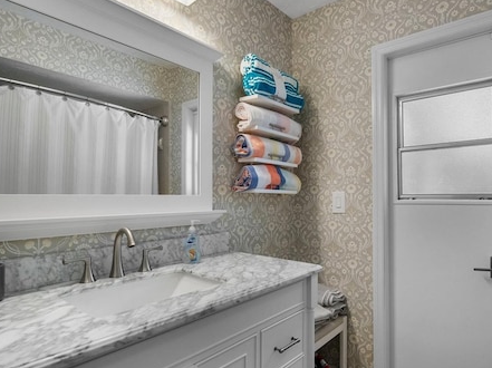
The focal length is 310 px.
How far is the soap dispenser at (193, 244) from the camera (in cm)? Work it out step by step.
Edge pixels: (191, 220), (194, 263)
Physical span: about 20.7 cm
Span in pixels = sqrt((194 - 191)^2 + (263 - 220)^2) = 43 px
Distance = focal length * physical span / span in pixels = 310 * 20.7 / 43 = 149.2 cm
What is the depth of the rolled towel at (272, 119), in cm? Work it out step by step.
Edge pixels: (234, 115), (302, 128)
Physical span: about 39.3 cm
Span in pixels = sqrt((302 - 234)^2 + (128 - 115)^2) = 69 px
Distance = focal length * physical span / span in pixels = 310 * 39.3 / 69 = 176.6 cm
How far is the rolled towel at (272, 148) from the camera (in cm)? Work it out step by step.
Edge pixels: (233, 147), (302, 153)
Physical span: about 40.1 cm
Span in pixels = sqrt((302 - 233)^2 + (153 - 147)^2) = 69 px
Distance = focal length * physical span / span in pixels = 310 * 40.1 / 69 = 180.2 cm
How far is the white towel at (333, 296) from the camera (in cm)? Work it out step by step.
Edge pixels: (318, 296), (346, 296)
Physical span: about 17.5 cm
Span in pixels = 346 - 318 = 28 px
Distance = focal length * physical span / span in pixels = 310 * 17.5 / 28 = 193.8 cm
